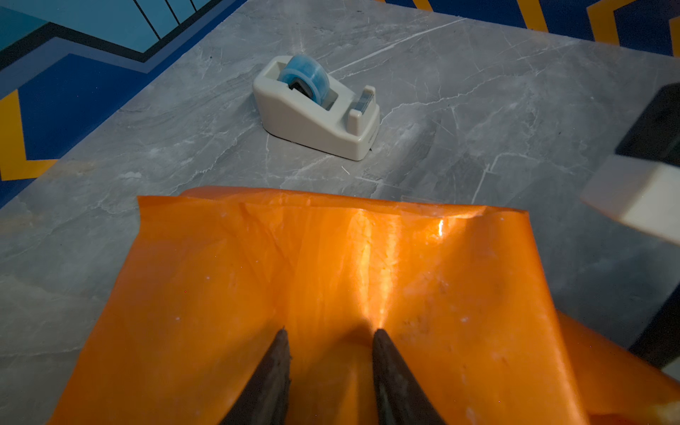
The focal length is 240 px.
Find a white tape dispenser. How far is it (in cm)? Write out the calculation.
Pixel: (312, 112)
Edge pixels: (253, 83), (379, 124)
Size in pixels = sqrt((379 - 253)^2 + (124 - 83)^2) = 133 px
Real size: about 12.0 cm
Distance from the camera = focal length * real size / size in pixels = 240 * 12.0 / 133 = 21.7 cm
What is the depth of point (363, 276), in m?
0.107
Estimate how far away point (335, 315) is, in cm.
10.3
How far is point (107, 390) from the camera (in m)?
0.089
